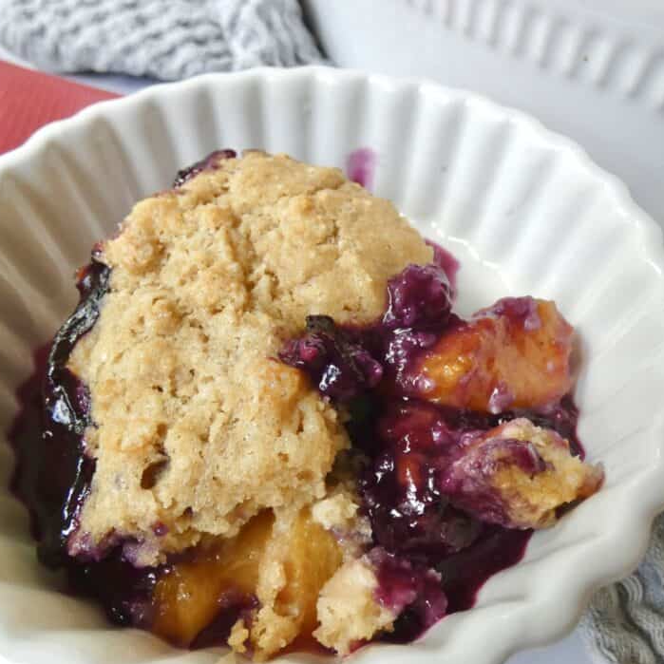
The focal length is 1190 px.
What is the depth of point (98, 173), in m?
0.225
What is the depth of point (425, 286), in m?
0.185
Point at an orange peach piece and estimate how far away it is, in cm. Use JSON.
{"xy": [500, 362], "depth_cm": 18.3}
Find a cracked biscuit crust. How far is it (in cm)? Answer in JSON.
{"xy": [223, 346], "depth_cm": 18.1}
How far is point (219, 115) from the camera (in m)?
0.233
